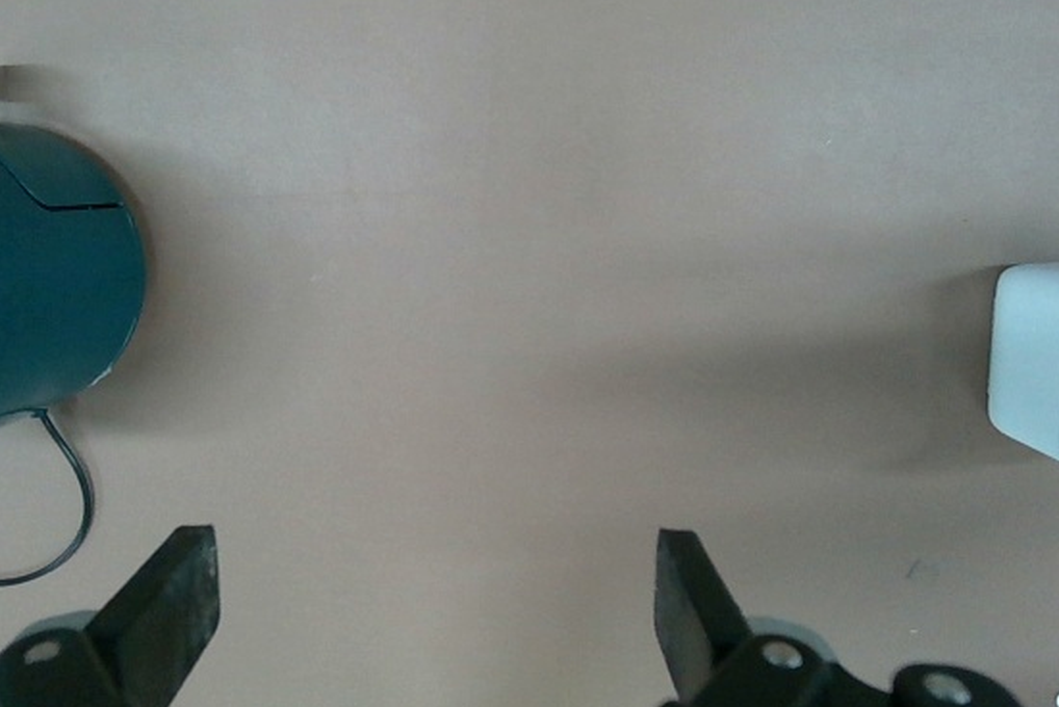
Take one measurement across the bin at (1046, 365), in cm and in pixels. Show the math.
True size: about 14.2 cm
Opposite edges: (1040, 264), (1040, 451)
Size in pixels = 451 - 264 = 187 px
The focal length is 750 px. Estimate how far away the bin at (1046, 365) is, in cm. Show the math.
Distance = focal length * true size / size in pixels = 750 * 14.2 / 187 = 57.0 cm
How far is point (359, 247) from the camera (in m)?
0.610
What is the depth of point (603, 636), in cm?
64.9
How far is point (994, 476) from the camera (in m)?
0.627
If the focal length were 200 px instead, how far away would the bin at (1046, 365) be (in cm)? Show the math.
Distance = focal length * true size / size in pixels = 200 * 14.2 / 187 = 15.2 cm
